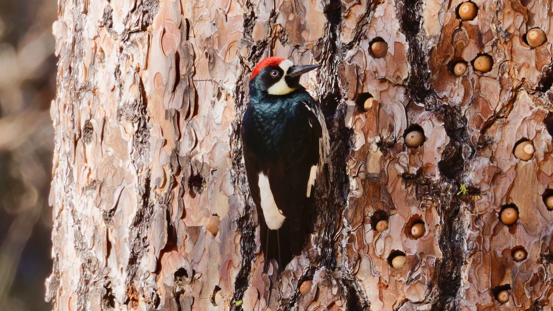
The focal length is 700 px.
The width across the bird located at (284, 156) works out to 3.3 inches.
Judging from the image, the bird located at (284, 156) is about 8.1 inches long.
